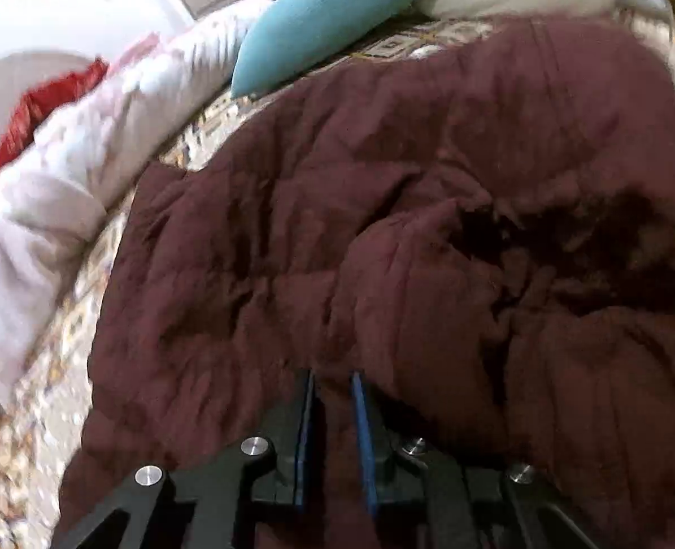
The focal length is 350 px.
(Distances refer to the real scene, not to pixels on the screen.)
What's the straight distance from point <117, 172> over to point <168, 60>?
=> About 26.5 cm apart.
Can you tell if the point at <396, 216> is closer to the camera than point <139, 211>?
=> yes
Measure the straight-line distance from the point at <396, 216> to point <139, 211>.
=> Around 18.3 cm, point to point.
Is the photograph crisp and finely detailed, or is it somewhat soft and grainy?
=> The photograph is somewhat soft and grainy, with limited fine detail.
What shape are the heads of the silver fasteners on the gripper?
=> The heads of the silver fasteners are round.
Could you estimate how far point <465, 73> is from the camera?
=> I'd estimate 12.3 cm.
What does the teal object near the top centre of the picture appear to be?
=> A pillow or cushion
